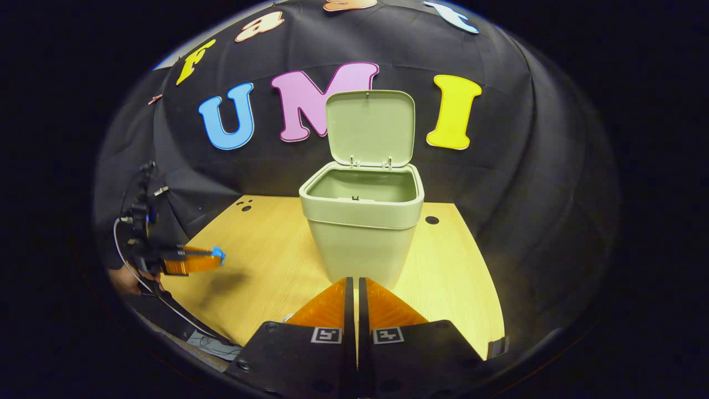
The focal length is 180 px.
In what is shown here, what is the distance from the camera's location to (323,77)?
39.8 centimetres

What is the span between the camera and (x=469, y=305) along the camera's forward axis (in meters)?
0.275

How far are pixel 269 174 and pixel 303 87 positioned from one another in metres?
0.442

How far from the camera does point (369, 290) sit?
120mm

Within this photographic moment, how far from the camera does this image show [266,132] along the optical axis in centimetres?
55.1

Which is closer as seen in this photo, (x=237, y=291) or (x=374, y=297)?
(x=374, y=297)

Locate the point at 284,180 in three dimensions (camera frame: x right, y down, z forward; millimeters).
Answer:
(-300, -122, 722)

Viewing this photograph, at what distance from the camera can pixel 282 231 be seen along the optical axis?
585mm

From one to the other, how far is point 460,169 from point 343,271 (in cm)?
54.6

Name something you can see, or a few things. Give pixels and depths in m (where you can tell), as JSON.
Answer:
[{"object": "wooden table", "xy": [277, 260], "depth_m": 0.459}, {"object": "blue paper", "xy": [218, 253]}, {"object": "pale green desktop bin", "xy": [363, 233], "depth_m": 0.258}]

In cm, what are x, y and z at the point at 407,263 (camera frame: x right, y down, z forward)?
(13.7, 17.0, 42.5)

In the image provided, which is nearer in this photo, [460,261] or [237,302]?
[237,302]

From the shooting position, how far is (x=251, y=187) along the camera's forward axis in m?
0.784

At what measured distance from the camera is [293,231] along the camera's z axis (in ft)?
1.917

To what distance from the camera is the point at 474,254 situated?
0.410m

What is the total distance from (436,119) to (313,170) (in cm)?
48.2

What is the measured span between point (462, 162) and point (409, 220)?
46.7 cm

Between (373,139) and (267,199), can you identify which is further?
(267,199)
